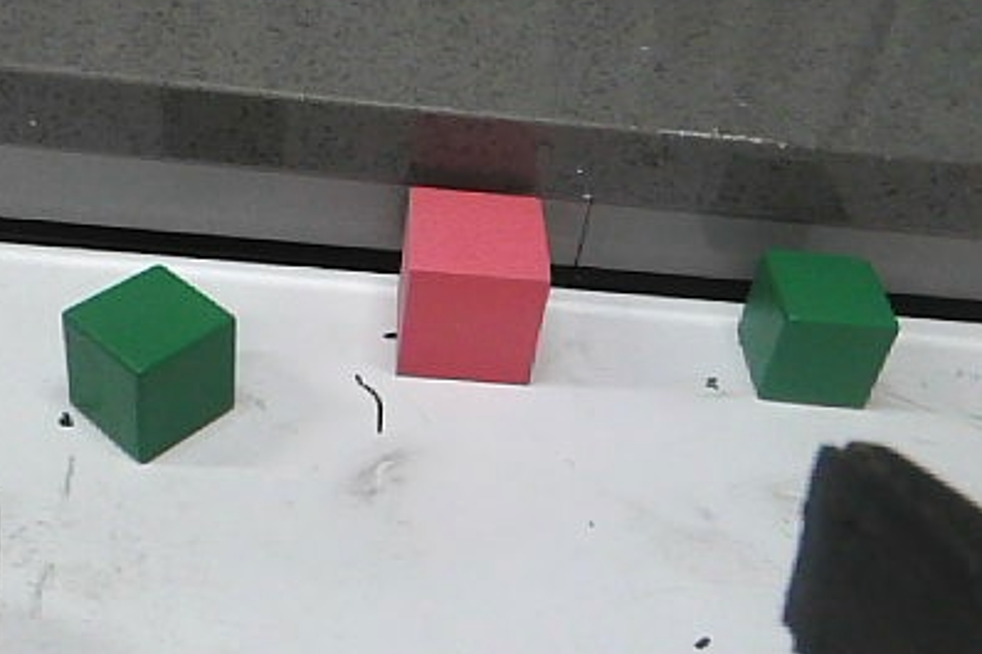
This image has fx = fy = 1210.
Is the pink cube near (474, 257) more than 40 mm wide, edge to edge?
Yes.
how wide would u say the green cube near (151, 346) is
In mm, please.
73
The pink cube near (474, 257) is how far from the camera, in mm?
500
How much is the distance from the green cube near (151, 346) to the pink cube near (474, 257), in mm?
136
